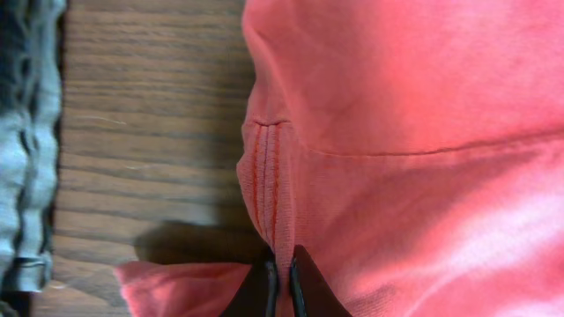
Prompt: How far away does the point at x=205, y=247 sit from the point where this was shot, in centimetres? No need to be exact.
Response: 14 centimetres.

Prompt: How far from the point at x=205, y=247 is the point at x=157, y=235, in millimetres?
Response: 24 millimetres.

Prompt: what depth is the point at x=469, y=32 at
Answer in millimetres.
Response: 120 millimetres.

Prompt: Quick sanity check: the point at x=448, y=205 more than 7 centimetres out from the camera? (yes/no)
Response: Yes.

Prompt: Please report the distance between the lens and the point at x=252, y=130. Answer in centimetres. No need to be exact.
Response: 11 centimetres.

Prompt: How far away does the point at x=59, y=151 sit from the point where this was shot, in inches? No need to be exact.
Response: 5 inches.

